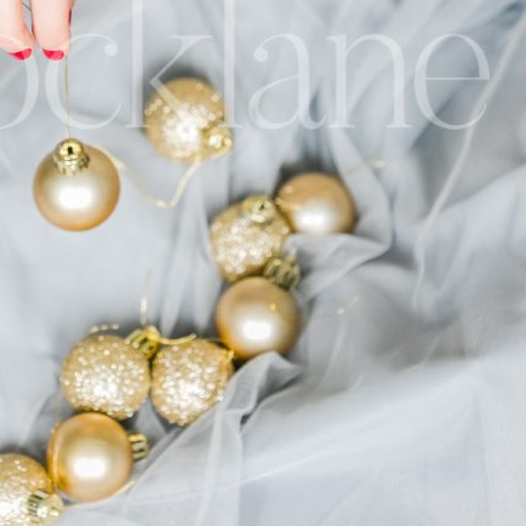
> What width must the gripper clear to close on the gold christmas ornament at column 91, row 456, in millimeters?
41 millimeters, roughly.
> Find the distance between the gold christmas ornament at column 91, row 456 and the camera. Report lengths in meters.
The depth is 0.785 meters.
